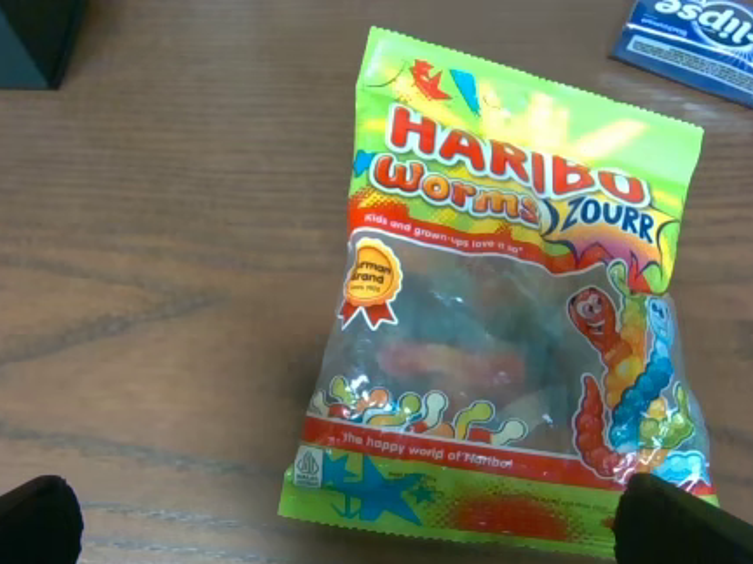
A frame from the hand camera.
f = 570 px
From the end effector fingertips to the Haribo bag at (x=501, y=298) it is 119 mm.
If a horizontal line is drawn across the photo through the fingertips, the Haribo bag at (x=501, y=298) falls above it.
